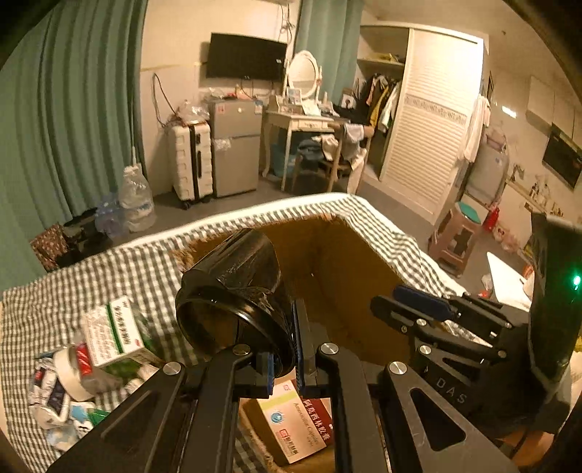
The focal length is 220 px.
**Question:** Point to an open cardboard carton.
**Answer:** column 345, row 262

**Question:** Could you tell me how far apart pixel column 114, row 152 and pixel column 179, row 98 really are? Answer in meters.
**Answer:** 0.70

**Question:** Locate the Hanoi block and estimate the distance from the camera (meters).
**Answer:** Not in view

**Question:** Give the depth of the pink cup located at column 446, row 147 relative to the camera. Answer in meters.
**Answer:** No pink cup in view

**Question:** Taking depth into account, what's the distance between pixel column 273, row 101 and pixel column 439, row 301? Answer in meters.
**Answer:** 2.10

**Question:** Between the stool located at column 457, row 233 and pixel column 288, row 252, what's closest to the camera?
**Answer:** pixel column 288, row 252

